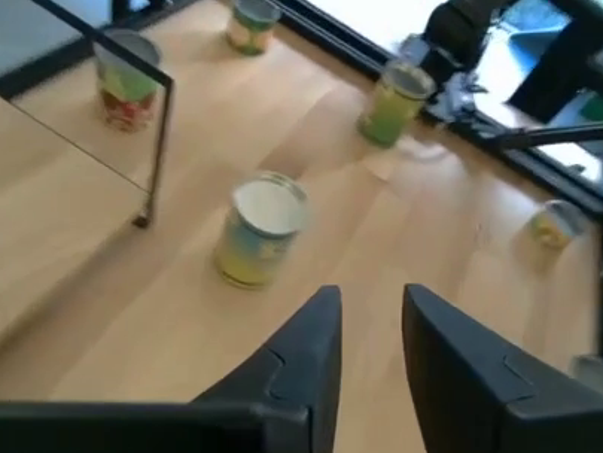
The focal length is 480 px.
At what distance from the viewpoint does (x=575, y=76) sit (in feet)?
3.357

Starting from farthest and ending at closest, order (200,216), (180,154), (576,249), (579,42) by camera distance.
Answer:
(579,42) > (576,249) > (180,154) > (200,216)

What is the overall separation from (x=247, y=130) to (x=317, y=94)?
0.485 feet

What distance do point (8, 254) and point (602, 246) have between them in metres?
0.768

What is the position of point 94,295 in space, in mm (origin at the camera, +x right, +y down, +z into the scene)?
(-180, 60, 428)

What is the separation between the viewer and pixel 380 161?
658 millimetres

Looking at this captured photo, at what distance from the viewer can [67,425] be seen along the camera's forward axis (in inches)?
1.43

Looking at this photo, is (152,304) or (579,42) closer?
(152,304)

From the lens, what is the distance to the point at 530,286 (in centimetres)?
61.3

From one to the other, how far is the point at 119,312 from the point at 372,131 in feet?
1.335

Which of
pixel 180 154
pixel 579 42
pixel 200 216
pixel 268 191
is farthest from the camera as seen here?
pixel 579 42

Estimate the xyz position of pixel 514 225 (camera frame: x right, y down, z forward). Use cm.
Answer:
(30.5, -0.1, 67.5)

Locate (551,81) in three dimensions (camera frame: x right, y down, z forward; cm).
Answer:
(56.8, -33.0, 106.1)

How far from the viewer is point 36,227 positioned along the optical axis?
1.311ft

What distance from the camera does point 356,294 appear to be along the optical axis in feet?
1.700

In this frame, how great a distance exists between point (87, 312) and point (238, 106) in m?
0.327

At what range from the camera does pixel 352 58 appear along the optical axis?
76.5 centimetres

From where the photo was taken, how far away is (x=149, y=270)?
0.458m

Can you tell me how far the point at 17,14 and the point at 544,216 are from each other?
6.486ft

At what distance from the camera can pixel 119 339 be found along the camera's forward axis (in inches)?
16.31

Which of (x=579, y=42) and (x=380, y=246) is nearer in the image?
(x=380, y=246)

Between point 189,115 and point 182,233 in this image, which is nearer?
point 182,233

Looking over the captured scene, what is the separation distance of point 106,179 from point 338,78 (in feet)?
1.380
